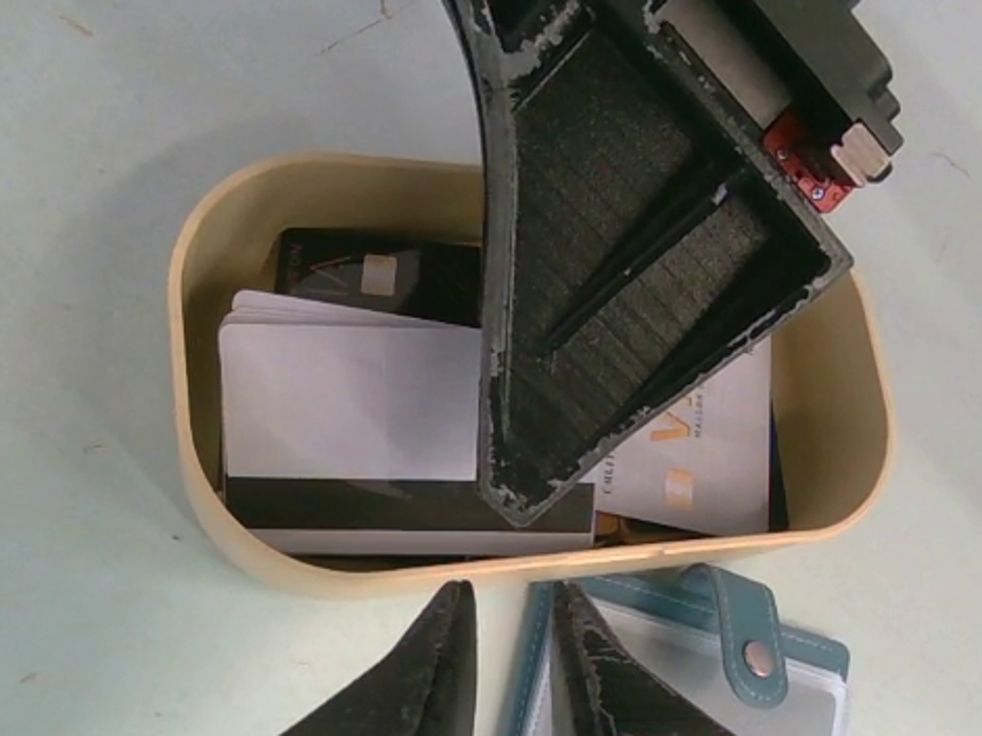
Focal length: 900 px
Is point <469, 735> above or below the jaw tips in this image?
below
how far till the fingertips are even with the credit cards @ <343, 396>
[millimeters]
67
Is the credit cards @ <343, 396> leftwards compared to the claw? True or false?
true
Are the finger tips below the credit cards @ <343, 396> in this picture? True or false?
true
